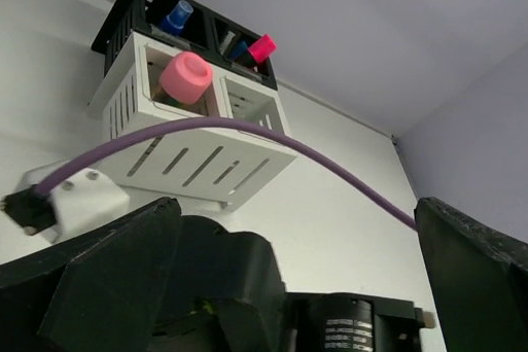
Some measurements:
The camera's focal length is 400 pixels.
Operator: Determine if the end effector, advanced 20 in along its pointing direction, would still be short of the containers at (201, 149). True or false?
Robot: false
Operator: Is the containers at (201, 149) right of the gripper or left of it? Reply in plain English.
Robot: Left!
